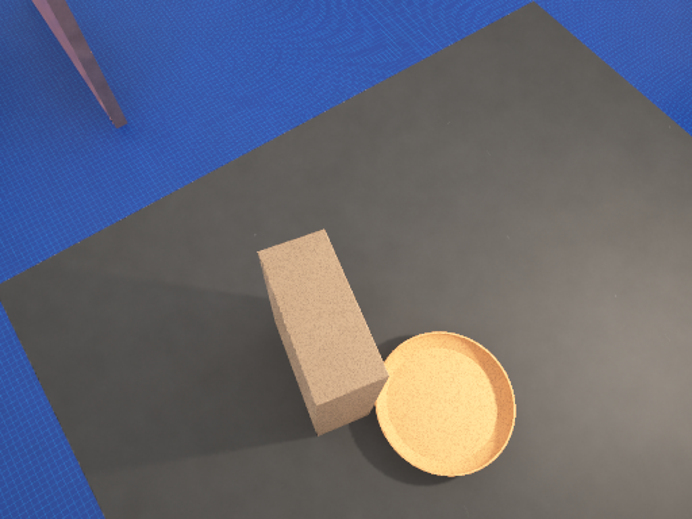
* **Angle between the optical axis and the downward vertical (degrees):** 25°
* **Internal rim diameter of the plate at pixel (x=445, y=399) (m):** 0.174 meters
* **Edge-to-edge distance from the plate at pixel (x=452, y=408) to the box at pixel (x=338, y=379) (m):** 0.007 meters
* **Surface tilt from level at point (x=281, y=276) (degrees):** 0°
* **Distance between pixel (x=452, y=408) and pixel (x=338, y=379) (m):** 0.271 meters
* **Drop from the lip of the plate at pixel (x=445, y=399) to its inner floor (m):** 0.018 meters
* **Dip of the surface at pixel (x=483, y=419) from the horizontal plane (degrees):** 0°
